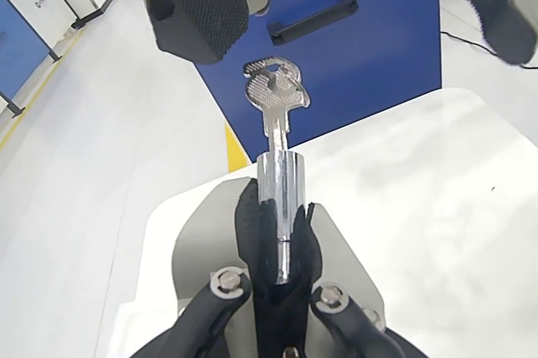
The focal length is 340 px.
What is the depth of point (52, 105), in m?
3.23
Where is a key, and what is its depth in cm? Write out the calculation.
Pixel: (275, 89)
Endpoints: (259, 109), (306, 91)
Size in pixels = sqrt((306 - 259)^2 + (109 - 91)^2) = 50 px
Actual size ≈ 2.0 cm
Depth = focal length * actual size / size in pixels = 340 * 2.0 / 50 = 13.6 cm
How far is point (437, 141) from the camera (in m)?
0.48
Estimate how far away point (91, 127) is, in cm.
253.0
